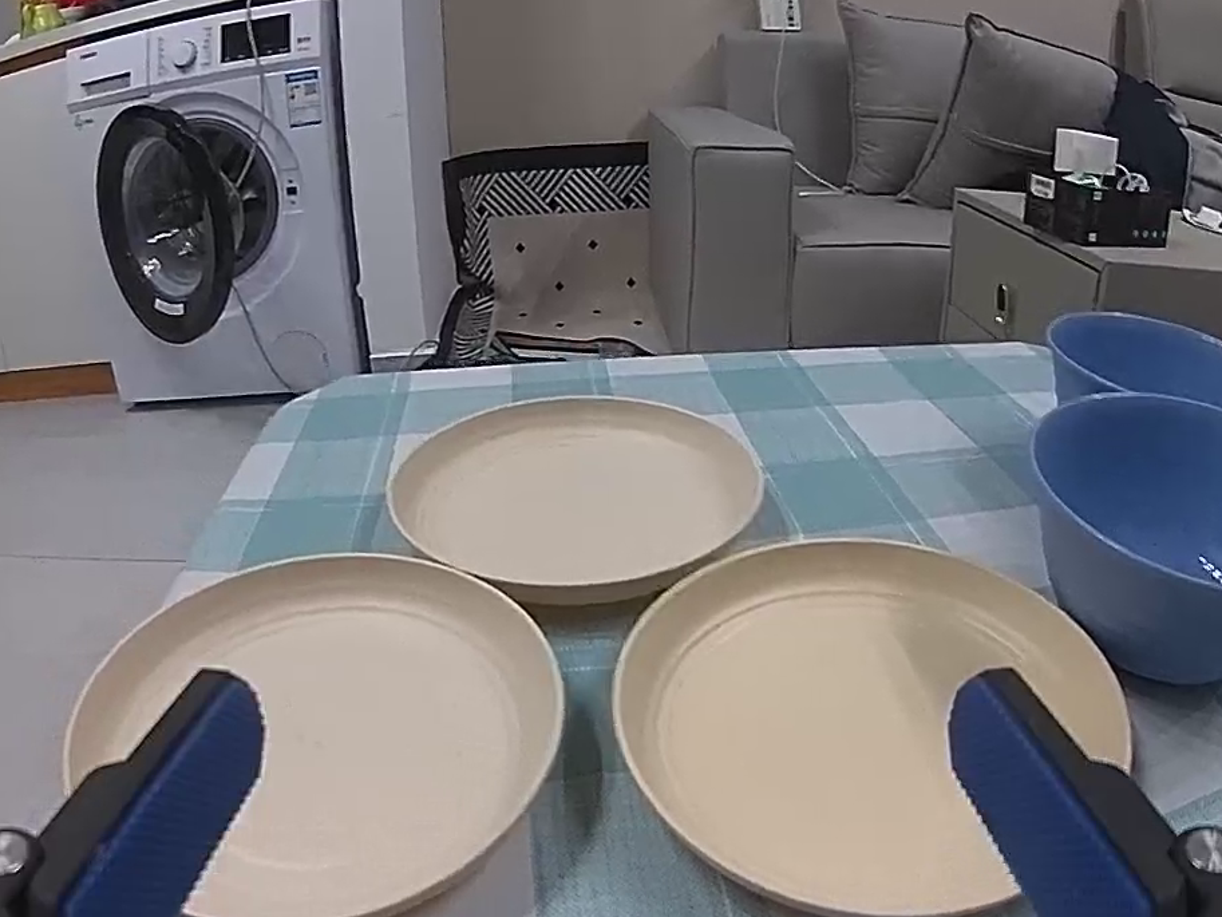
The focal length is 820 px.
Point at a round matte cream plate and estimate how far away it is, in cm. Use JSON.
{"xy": [782, 696], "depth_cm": 31.0}
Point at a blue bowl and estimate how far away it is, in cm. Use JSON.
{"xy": [1198, 540], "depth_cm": 33.8}
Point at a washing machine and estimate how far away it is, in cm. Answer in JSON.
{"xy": [209, 86], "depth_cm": 138.9}
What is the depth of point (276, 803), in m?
0.264
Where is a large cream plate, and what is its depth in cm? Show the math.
Position in the image: (550, 497)
Edge pixels: (387, 500), (760, 500)
Size in pixels = 760 - 387 = 373 px
Physical size ≈ 19.8 cm
Distance = focal length · physical size / size in pixels = 820 · 19.8 / 373 = 43.5 cm
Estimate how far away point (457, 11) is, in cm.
188.5
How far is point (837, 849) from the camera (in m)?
0.243
